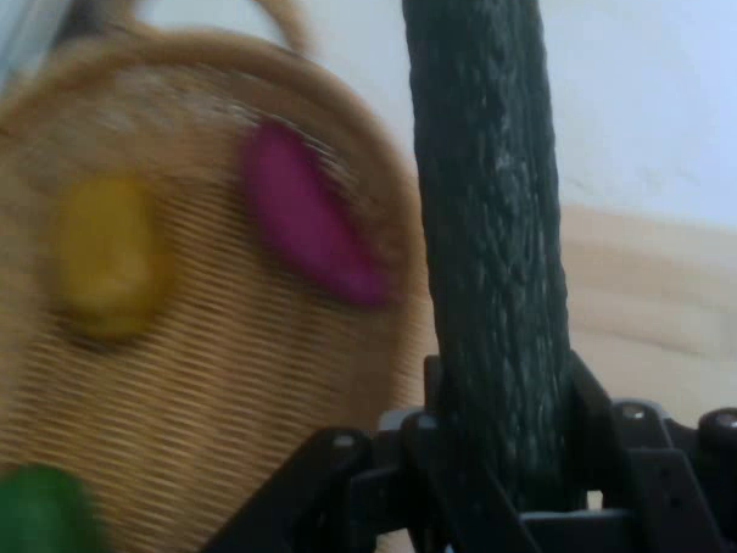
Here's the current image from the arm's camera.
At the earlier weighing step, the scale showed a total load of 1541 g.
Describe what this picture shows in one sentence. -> A black gripper holds a long, dark green cucumber beside a round woven basket containing blurry yellow, purple and green items.
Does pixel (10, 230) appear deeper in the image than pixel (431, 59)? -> yep
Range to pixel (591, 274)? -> I'd estimate 38.2 cm.
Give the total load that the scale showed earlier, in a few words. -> 1541 g
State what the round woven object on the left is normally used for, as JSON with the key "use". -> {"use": "holding or carrying items such as food"}
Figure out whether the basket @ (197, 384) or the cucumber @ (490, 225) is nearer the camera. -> the cucumber
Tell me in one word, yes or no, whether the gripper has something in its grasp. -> Yes
